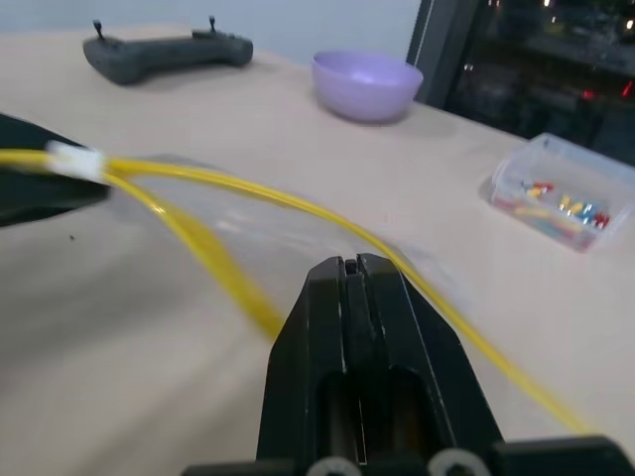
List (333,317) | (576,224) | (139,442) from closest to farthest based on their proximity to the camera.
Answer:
(333,317) < (139,442) < (576,224)

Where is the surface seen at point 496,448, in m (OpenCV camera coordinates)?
(0.024, 0.028, 0.051)

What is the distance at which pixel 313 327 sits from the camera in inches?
2.65

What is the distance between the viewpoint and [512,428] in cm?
18.7

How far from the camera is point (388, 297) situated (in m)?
0.071

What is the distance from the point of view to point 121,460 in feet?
0.470

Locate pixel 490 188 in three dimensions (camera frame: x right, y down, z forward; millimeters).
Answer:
(175, -47, 385)

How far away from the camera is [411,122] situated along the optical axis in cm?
48.4

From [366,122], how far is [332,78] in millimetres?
64

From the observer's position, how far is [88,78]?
0.399 m

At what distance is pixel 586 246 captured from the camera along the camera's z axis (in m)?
0.325

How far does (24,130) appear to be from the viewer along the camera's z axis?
11.2 cm

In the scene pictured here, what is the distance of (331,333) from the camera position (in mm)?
66

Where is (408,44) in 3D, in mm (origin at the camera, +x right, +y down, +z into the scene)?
(175, -354, 715)

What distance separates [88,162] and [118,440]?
0.107 meters

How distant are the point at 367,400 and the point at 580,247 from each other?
34.1 cm

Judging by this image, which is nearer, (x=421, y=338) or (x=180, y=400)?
(x=421, y=338)

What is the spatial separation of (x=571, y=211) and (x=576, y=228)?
4.2 centimetres

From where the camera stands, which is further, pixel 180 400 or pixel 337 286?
pixel 180 400

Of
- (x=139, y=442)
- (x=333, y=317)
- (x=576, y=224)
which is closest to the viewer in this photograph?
(x=333, y=317)

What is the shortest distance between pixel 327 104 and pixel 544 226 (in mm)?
262

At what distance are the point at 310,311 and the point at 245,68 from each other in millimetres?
513

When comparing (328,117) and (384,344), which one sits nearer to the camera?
(384,344)
